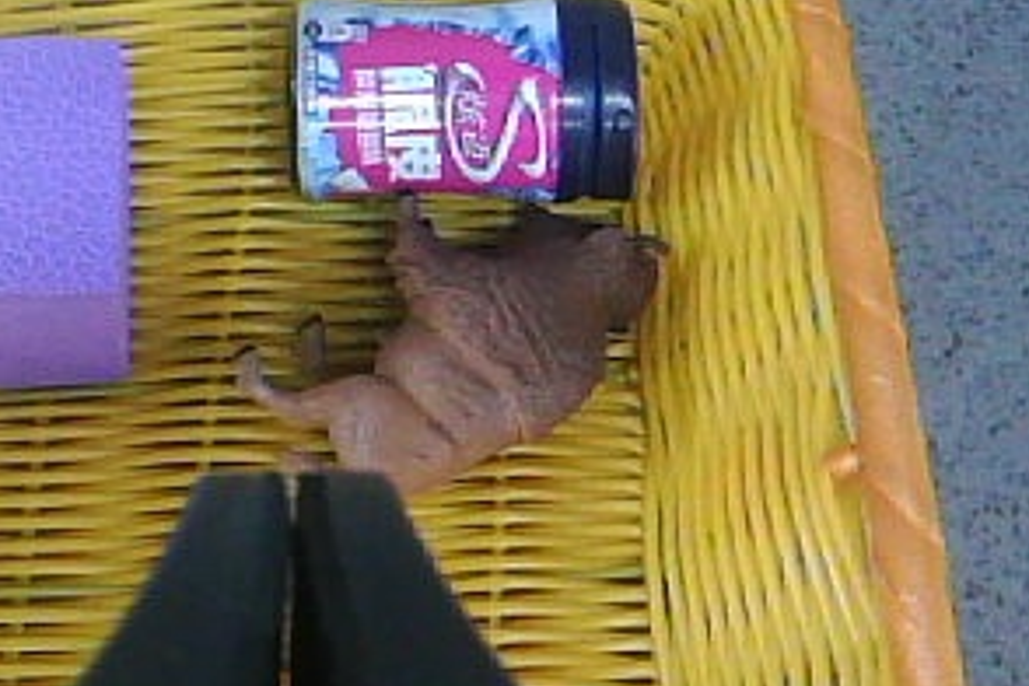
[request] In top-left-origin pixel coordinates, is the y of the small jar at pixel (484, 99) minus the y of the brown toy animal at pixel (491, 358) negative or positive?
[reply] negative
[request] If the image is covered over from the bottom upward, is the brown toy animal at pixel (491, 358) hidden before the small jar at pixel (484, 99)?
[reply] yes
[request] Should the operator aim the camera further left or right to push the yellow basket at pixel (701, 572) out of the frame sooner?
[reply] left
